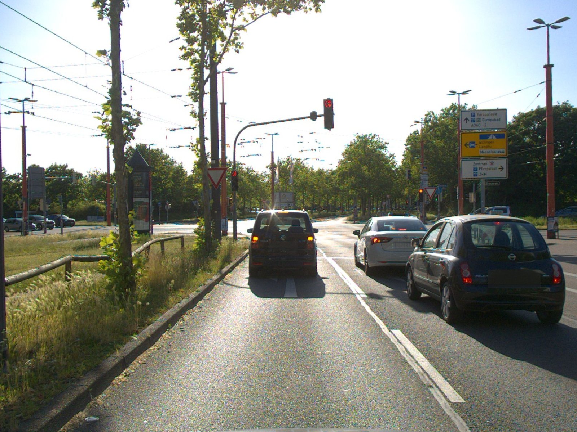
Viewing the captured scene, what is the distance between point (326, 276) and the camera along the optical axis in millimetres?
14620

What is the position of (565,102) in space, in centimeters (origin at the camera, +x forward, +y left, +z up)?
(7699, -3677, 1433)

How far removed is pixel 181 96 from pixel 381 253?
10384 mm

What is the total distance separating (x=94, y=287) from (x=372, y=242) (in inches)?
323

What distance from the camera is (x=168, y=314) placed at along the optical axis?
8.19 meters

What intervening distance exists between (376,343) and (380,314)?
79.9 inches

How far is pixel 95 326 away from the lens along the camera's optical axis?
724 centimetres

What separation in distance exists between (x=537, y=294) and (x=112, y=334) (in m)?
5.56

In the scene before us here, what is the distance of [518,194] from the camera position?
78.9 m

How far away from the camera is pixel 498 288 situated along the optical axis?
7.92 m

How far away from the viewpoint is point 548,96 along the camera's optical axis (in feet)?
117

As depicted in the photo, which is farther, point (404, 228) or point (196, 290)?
point (404, 228)

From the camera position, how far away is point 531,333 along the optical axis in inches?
300

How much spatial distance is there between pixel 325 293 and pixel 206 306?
107 inches

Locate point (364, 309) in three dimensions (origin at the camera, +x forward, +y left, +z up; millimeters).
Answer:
(9492, -1239, -1450)

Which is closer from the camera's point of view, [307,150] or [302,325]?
[302,325]

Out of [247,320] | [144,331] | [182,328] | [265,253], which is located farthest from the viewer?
[265,253]

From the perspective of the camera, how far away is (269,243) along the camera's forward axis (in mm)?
14072

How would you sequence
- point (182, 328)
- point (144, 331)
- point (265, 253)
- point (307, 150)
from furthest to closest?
point (307, 150) → point (265, 253) → point (182, 328) → point (144, 331)

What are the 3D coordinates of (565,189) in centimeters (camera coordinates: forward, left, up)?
(7211, -3441, 311)

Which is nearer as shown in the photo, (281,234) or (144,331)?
(144,331)

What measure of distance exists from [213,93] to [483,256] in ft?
47.1

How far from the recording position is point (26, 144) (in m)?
56.6
